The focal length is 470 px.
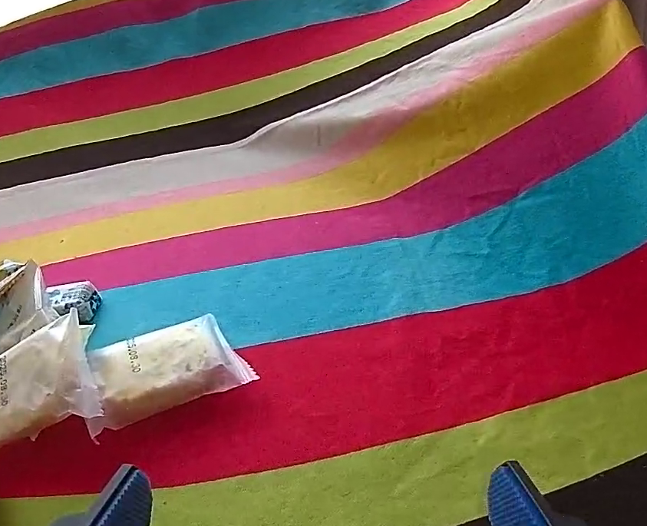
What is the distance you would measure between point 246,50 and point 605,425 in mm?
474

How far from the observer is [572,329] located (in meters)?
0.224

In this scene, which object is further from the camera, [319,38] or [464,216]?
[319,38]

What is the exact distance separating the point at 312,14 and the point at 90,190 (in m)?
0.305

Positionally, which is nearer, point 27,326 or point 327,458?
point 327,458

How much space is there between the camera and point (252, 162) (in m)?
0.377

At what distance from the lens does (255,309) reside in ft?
0.809

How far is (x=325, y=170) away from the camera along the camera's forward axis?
0.352 metres

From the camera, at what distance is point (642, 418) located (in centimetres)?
17.9

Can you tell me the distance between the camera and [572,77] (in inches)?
10.61

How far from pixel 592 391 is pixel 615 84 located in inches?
7.73

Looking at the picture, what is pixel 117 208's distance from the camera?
34.2 cm

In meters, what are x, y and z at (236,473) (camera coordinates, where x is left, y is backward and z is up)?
(0.035, -0.174, -0.083)

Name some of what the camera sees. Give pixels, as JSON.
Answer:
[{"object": "clear rice-cracker packet", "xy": [173, 366]}]

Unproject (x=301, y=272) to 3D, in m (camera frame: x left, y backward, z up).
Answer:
(0.013, -0.269, -0.005)

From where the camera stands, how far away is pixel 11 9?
454 millimetres

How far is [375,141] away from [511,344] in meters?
0.185
